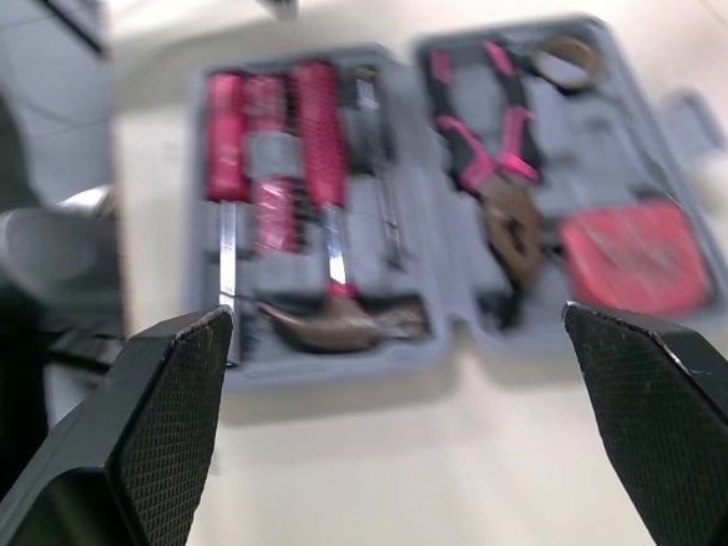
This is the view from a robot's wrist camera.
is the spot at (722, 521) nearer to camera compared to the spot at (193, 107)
yep

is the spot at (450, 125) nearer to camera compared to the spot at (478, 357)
nope

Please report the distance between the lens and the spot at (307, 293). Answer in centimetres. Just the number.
22.8

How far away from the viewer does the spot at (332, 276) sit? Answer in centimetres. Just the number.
23.2

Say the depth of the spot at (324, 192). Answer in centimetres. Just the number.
25.2

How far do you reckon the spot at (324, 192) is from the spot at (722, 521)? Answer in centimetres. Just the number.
21.5

